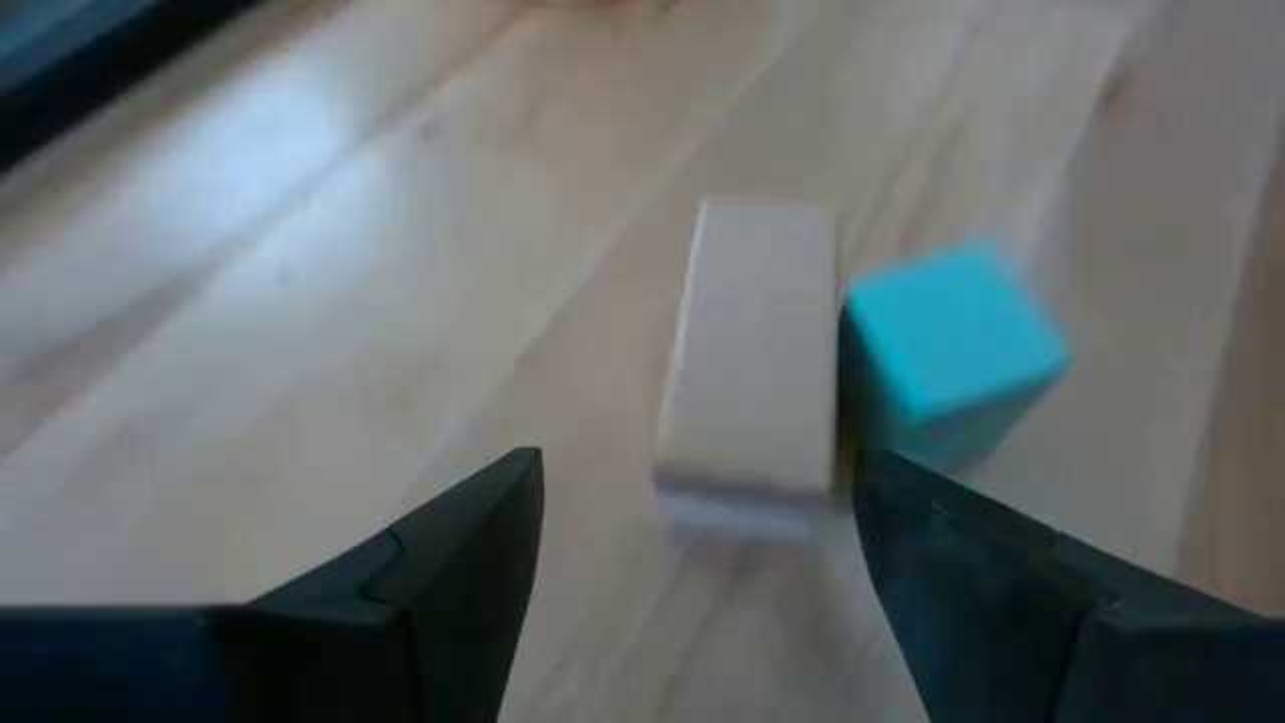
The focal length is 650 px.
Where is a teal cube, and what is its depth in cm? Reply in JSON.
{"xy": [948, 350], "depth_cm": 11.5}
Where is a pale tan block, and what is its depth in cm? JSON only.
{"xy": [753, 362], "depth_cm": 11.7}
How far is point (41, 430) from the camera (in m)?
0.155
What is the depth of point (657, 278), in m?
0.166
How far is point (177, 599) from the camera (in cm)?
13.2
